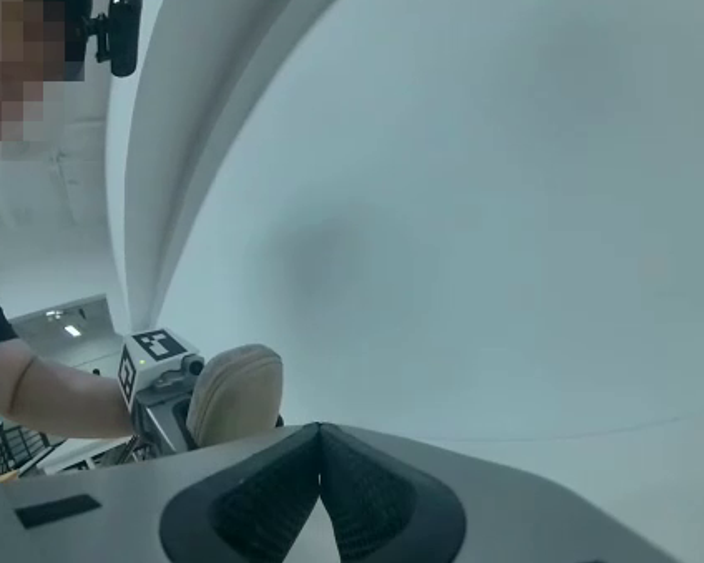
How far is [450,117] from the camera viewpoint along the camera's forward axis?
212mm

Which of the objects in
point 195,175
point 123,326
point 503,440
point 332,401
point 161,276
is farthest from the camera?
point 123,326

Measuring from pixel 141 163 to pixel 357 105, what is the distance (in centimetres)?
64.9

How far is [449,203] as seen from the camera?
0.233m

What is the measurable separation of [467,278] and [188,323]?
106.3 cm

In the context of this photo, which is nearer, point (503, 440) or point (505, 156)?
point (505, 156)

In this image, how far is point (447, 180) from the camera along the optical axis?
0.752ft

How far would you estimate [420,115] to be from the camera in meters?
0.229

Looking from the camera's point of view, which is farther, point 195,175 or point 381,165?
point 195,175

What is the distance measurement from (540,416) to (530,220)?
184 millimetres

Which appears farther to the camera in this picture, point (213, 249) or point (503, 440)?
point (213, 249)

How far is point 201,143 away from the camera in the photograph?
542mm

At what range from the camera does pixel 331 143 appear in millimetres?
305

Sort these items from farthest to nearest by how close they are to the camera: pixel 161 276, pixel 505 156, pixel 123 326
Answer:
pixel 123 326 > pixel 161 276 > pixel 505 156

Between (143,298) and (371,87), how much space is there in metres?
1.894

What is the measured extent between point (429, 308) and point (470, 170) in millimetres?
142

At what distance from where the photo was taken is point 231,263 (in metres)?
0.542

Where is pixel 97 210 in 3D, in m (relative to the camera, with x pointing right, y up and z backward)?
(-3.206, 1.022, -2.228)

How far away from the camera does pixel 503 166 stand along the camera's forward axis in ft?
0.641

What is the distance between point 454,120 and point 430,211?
0.294ft

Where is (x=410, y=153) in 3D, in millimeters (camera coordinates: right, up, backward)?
(62, 131, -245)

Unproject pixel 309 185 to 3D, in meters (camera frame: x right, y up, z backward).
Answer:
(-0.058, 0.137, -0.343)

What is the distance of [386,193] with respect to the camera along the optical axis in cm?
27.3
